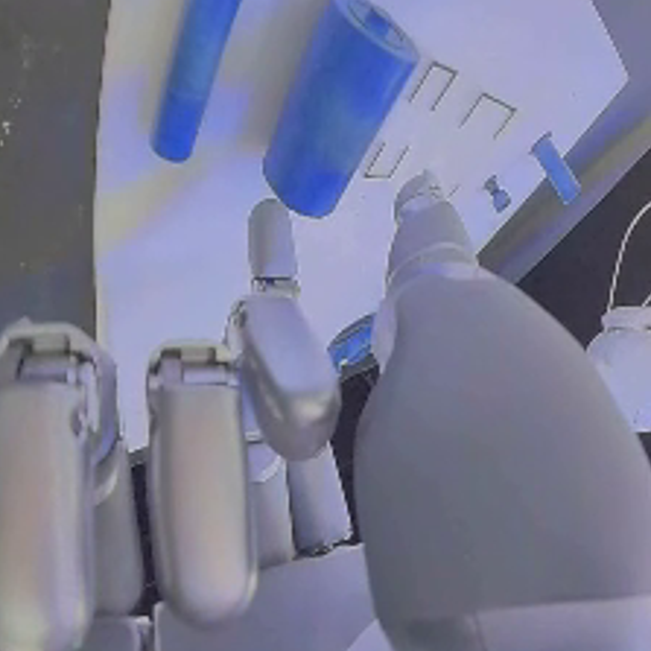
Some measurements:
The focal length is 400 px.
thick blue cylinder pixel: [334, 103]
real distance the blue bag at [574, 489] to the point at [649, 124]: blue bag not found
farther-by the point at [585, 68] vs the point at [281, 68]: 9 centimeters
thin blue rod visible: yes
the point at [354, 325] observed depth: 37 centimeters
